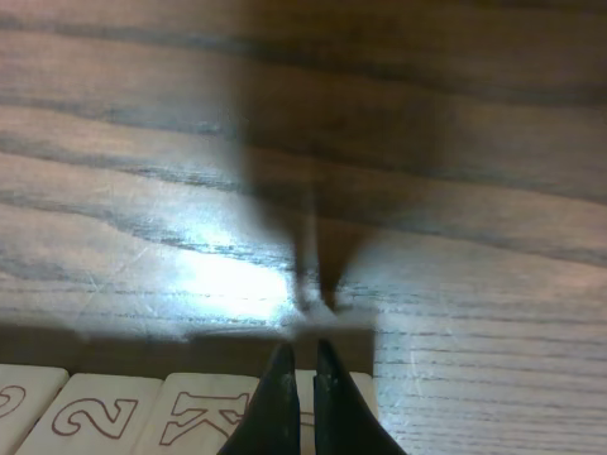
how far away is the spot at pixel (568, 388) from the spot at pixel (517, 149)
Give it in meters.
I get 0.073 meters.

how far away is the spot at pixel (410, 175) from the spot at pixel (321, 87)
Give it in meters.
I get 0.027 meters.

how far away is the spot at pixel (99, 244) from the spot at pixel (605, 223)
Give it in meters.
I get 0.121 meters.

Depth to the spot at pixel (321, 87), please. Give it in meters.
I'd say 0.084 meters.

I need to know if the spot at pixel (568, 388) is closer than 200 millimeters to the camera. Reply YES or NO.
YES.

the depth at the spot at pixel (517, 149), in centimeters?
8.8 centimeters, roughly.

